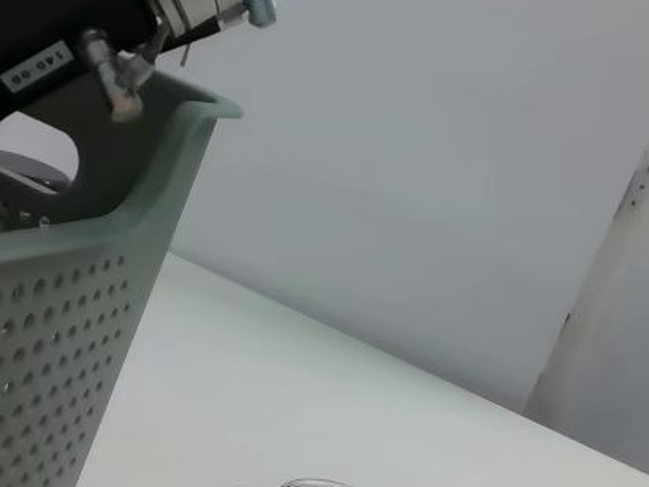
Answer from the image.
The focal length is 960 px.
Depth of pixel (325, 195) from the viewer? I need it in millimeters. Return JSON.

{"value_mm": 857}

Of pixel (404, 3) and pixel (233, 354), which one is farther from the camera? Return JSON.

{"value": "pixel (404, 3)"}

Does the camera see pixel (355, 288) from a shorter distance than pixel (68, 266)? Return JSON.

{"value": false}

Depth reading at pixel (217, 253)? I need it in millimeters. Return JSON.

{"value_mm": 882}

Check: pixel (428, 71) nearer than 1000 millimetres to camera? Return JSON.

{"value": true}

Measure pixel (404, 3) to pixel (217, 253), straight line. I need it in millimeters. Return JSON.

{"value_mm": 274}

